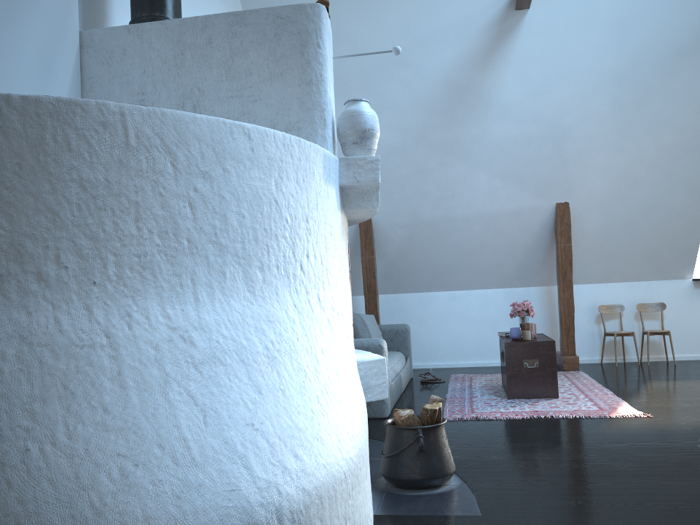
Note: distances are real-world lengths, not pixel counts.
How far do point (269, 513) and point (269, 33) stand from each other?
2128mm

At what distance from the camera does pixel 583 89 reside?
632 centimetres

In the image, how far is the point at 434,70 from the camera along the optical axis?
20.8 feet

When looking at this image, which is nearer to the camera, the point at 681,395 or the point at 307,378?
the point at 307,378

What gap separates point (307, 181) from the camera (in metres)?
2.54

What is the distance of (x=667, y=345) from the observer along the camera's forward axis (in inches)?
299

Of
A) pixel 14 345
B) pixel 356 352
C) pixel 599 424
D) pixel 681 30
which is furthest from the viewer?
pixel 681 30

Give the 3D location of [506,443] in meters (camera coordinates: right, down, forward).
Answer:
(0.97, 1.12, 3.98)

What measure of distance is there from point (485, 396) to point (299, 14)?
3.89 metres

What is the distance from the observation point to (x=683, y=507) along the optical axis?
2711 mm

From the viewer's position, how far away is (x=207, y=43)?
301 cm

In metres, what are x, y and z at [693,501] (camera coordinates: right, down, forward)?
(1.49, 1.03, 2.78)

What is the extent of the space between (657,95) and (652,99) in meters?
0.06

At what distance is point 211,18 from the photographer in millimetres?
3013

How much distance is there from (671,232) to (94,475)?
23.3ft

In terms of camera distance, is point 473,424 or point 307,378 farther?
point 473,424

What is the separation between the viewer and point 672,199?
6958 mm

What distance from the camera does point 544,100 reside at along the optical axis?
642 cm

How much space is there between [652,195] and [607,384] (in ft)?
7.28

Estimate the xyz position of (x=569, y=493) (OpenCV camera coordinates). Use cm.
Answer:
(102, 107, 298)

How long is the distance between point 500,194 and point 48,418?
20.0ft

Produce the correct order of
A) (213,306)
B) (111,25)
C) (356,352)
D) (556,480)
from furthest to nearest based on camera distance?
(111,25), (356,352), (556,480), (213,306)
